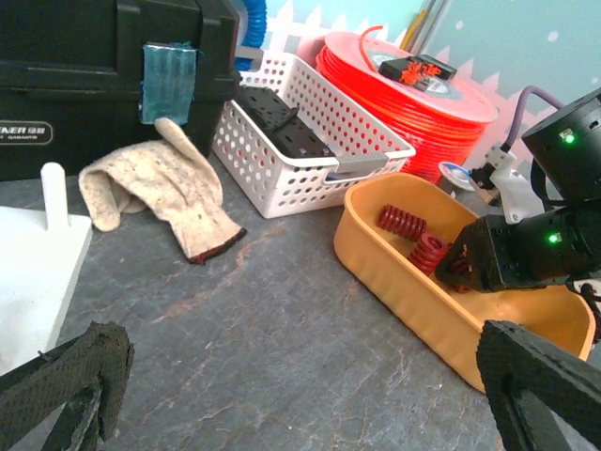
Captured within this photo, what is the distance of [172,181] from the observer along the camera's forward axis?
0.333 meters

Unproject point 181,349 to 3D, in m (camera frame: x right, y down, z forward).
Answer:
(-0.090, 0.087, 0.265)

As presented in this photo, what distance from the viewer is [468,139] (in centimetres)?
56.0

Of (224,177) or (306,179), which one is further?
(224,177)

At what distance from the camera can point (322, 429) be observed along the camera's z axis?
0.828 ft

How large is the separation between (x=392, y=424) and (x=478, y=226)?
0.605 ft

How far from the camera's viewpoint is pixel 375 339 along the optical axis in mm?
327

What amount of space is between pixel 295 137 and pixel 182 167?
185 mm

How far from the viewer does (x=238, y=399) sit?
25.0cm

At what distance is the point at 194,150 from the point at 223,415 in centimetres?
23.2

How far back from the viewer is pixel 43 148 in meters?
0.325

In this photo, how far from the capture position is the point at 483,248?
32.5 cm

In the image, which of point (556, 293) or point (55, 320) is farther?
point (556, 293)

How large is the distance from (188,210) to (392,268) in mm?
192

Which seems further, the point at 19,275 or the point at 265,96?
the point at 265,96

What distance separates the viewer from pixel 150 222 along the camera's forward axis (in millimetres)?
349

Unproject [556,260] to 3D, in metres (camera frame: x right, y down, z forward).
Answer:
(0.198, 0.025, 0.286)
